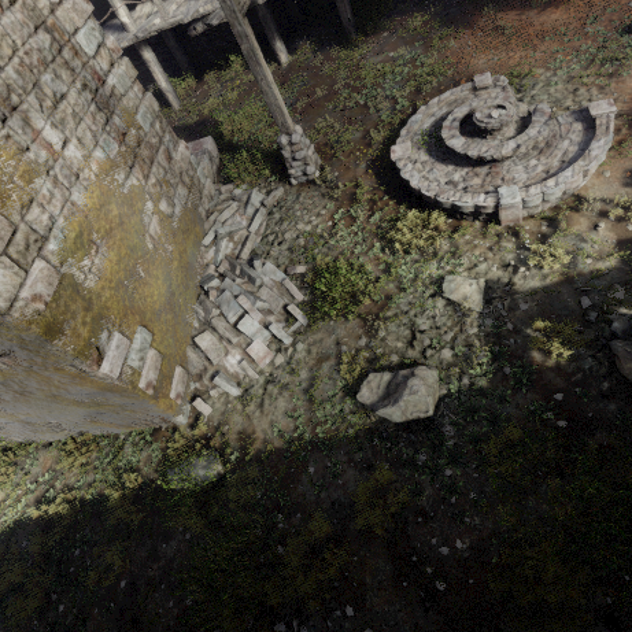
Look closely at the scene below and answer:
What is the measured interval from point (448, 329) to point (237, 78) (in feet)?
41.3

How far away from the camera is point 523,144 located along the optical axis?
8006mm

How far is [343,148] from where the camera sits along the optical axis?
35.8 feet

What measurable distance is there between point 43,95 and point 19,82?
38 centimetres

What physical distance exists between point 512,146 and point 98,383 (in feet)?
27.8

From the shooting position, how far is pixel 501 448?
6.46m

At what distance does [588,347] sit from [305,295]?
200 inches

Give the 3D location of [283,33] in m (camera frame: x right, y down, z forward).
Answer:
(-1.22, -10.57, 15.51)

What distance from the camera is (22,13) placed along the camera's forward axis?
6.25 metres

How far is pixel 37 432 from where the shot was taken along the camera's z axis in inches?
367

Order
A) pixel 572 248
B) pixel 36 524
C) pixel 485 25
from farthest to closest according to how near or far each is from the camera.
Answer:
pixel 485 25 > pixel 36 524 > pixel 572 248

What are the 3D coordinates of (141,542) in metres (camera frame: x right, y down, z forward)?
(-2.99, 3.85, 7.92)

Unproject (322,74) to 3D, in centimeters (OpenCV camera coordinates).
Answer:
(22, -764, 1322)

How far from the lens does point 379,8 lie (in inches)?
550

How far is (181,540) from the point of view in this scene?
7654 millimetres

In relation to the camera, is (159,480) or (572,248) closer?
(572,248)

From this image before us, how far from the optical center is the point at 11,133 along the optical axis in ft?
19.2

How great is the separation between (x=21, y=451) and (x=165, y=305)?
4735 mm

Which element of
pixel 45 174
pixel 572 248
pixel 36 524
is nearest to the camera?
pixel 45 174

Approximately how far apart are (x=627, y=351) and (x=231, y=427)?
253 inches

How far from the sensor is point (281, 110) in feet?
31.3

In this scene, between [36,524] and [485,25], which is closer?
[36,524]

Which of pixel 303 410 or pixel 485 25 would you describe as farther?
pixel 485 25
